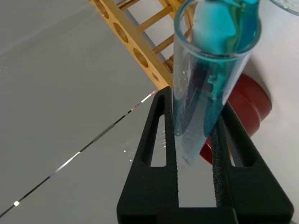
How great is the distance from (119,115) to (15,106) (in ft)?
0.562

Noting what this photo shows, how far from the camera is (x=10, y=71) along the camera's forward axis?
0.398 m

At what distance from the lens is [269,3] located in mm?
166

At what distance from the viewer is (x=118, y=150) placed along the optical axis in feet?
1.409

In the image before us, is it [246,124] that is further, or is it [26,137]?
[26,137]

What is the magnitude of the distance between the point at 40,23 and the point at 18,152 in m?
0.220

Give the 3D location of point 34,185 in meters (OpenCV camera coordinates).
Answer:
(-0.192, 0.123, 0.410)

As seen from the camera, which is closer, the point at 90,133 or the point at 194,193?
the point at 90,133

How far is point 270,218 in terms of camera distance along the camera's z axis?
6.4 cm

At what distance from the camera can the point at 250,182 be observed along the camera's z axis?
0.073 m

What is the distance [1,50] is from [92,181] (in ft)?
0.875

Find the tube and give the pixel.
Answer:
(208, 84)

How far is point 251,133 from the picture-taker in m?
0.250

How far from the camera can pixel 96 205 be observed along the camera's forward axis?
0.425m

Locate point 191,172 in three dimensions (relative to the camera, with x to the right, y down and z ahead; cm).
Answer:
(8.4, 11.9, 45.2)

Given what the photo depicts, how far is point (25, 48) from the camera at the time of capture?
1.313 ft

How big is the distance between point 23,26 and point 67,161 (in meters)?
0.239

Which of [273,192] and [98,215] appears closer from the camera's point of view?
[273,192]
